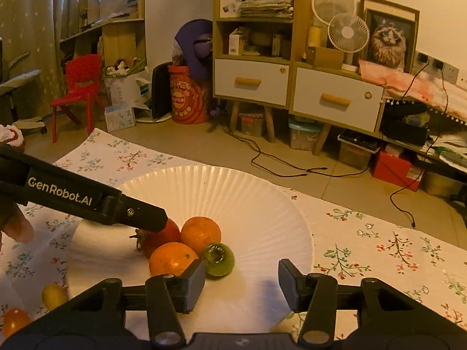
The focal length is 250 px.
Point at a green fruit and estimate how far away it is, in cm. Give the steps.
Location: (218, 254)
Endpoints: (212, 243), (224, 275)
Size in the image = √((224 - 212)² + (275 - 243)²) = 34 px
Real size ≈ 2.8 cm
Distance from the camera = focal length × real size / size in the image = 250 × 2.8 / 34 = 20.6 cm
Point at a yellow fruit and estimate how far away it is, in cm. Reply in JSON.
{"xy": [54, 295], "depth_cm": 16.8}
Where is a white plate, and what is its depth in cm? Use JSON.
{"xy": [263, 226], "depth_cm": 23.7}
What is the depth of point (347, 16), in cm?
76.8
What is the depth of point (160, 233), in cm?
20.6
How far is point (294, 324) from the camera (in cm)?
18.3
